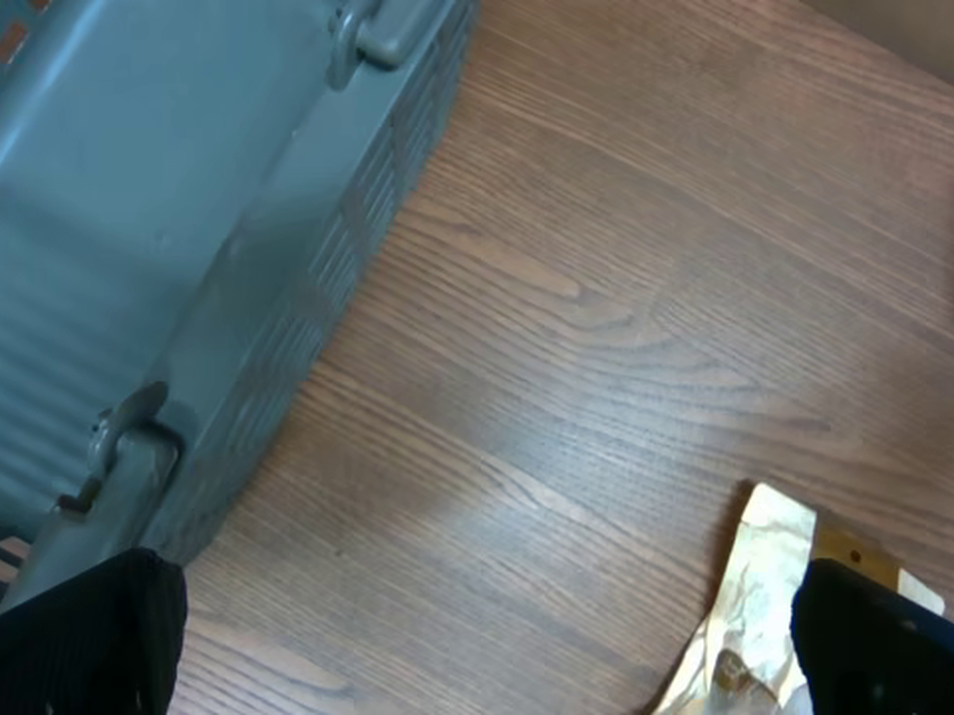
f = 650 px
Prompt: from the fingertips, is the grey basket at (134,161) under 20 cm away
Response: no

